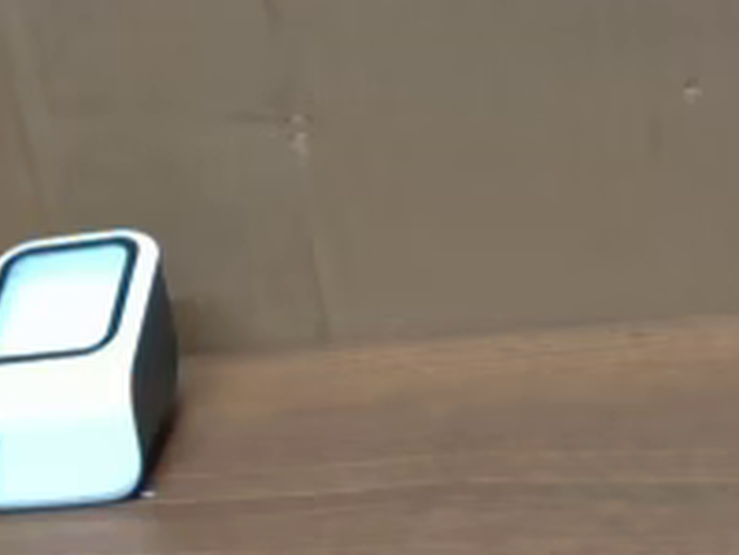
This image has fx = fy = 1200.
So is point (38,412) further from the camera than 30cm, would you say? Answer: Yes
If you measured straight from point (46,368) to point (548,297) with a ruler, what would you get, in cm? Round it. Answer: Roughly 26cm.
What's the camera depth reading for point (548,297), in cm? Round it. Answer: Somewhere near 62cm.
Work out how far point (611,160) is from the camera's viewpoint. I need it in cm. Round it. Answer: Depth: 59cm.
How far does point (500,253) lie from the point of view of this shot, in cm? Round it. Answer: I'd estimate 62cm.
I need to know which of point (522,146) and point (46,368) is farther from the camera. Answer: That would be point (522,146).
What is the distance between the camera and point (109,175), in cm? Round it. Answer: I'd estimate 65cm.
How far is point (500,253) to point (109,175), in cm? Round it. Answer: I'd say 21cm.
